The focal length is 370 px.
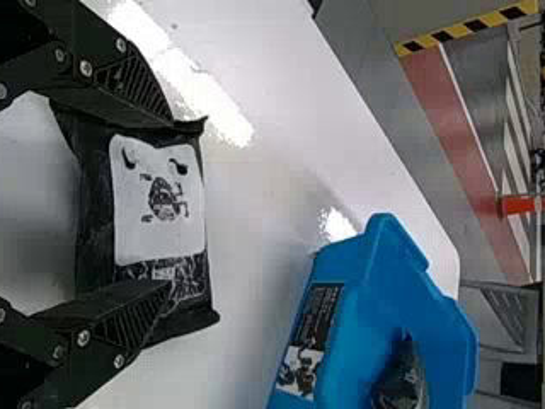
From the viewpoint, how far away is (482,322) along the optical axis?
138.77 inches

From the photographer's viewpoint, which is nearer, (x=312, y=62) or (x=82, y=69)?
(x=82, y=69)

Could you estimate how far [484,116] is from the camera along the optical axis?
166.31 inches

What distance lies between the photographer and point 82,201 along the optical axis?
19.6 centimetres

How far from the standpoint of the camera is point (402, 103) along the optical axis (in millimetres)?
2458

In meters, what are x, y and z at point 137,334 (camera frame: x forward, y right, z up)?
(0.129, -0.046, -0.045)

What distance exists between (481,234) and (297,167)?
4.17m

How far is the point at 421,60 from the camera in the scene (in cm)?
275.5

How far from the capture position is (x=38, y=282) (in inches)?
7.53

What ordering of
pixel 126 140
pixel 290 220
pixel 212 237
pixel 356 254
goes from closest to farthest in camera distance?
pixel 126 140, pixel 212 237, pixel 356 254, pixel 290 220

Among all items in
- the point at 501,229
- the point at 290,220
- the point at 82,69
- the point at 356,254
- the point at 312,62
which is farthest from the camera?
the point at 501,229

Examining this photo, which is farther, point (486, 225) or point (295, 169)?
point (486, 225)

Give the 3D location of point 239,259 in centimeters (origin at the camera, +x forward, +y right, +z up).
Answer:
(28.4, -2.5, -4.2)

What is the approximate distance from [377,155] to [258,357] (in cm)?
28.6

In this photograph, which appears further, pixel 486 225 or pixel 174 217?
pixel 486 225

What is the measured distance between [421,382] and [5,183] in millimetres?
417

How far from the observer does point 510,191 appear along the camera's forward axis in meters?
5.16

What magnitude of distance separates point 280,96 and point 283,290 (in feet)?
0.56

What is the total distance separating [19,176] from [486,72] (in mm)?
5265

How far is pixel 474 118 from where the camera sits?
3877mm

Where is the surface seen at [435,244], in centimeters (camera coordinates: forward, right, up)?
(59.7, 27.1, -6.7)

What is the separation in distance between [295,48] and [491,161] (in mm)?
4819

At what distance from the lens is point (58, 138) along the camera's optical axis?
202 millimetres
